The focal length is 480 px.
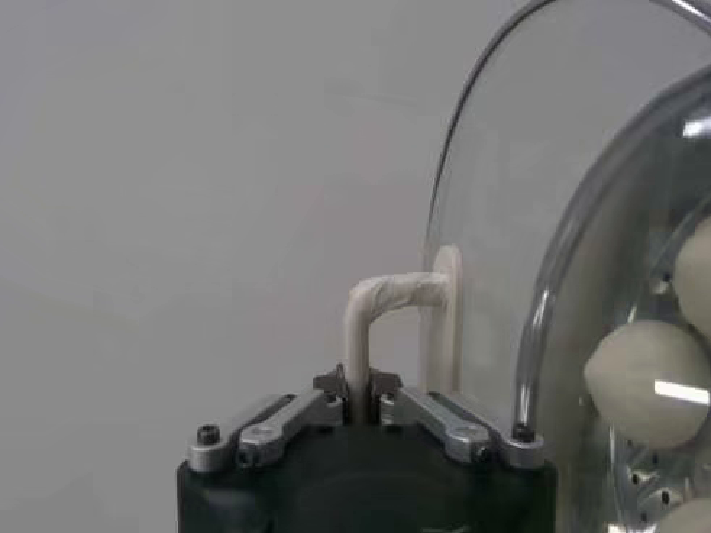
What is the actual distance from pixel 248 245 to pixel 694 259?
380 mm

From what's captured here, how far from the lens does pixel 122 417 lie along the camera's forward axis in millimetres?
480

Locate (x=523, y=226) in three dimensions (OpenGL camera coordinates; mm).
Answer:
(183, 44, -533)

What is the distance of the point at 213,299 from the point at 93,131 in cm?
22.2

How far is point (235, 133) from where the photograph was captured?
505 millimetres

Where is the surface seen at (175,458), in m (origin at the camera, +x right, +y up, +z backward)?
(-0.188, -0.200, -0.483)

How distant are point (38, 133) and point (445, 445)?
20.89 inches

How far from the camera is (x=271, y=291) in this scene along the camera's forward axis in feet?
1.639

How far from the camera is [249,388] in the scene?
49.3 centimetres

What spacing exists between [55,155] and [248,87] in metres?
0.218

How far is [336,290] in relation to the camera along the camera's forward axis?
50.4 centimetres

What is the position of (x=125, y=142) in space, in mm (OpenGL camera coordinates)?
(-247, 132, -494)

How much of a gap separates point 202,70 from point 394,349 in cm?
36.8

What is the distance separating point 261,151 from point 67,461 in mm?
383

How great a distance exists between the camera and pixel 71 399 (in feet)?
1.562

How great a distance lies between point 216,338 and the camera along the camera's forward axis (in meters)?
0.493

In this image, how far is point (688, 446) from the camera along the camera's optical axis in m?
0.280

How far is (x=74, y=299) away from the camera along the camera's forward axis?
48.1 cm
